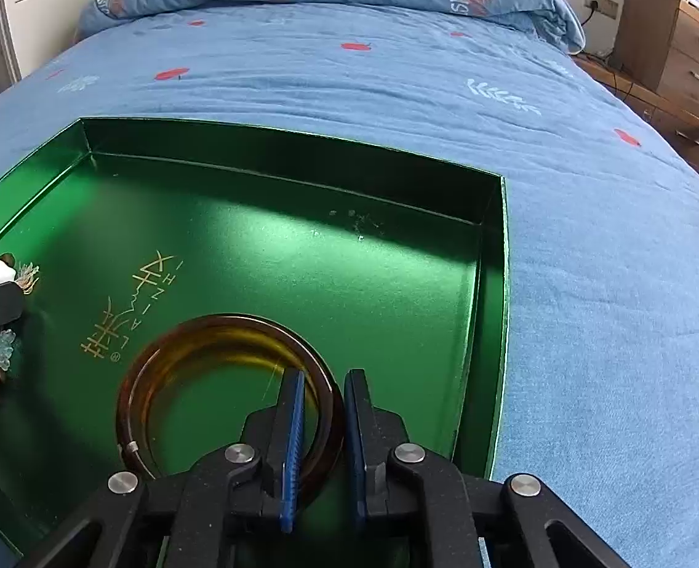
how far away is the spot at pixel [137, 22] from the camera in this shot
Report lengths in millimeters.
About 764 mm from the camera.

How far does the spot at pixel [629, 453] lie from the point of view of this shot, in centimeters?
Depth: 11.5 cm.

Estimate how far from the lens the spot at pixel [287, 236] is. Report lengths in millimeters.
About 184 mm.

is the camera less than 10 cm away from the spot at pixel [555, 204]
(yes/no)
no

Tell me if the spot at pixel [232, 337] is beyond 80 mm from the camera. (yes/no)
yes

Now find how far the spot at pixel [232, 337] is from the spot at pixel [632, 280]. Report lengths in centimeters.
About 22.3 cm apart.

